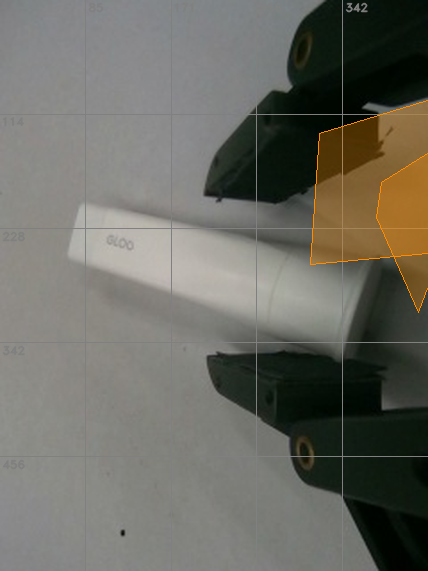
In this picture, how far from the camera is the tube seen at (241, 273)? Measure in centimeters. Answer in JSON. {"result_cm": 9.3}
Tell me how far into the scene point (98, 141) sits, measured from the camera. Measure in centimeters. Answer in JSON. {"result_cm": 14.9}
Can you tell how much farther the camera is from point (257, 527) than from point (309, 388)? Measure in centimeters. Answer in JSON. {"result_cm": 4.0}
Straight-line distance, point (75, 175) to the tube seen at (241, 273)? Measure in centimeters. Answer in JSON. {"result_cm": 9.3}
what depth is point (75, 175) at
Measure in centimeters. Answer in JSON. {"result_cm": 15.2}
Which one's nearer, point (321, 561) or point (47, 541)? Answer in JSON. {"result": "point (321, 561)"}
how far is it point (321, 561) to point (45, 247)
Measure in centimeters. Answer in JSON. {"result_cm": 14.3}
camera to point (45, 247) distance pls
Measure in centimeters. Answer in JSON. {"result_cm": 15.5}
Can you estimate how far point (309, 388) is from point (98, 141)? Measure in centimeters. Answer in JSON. {"result_cm": 12.4}
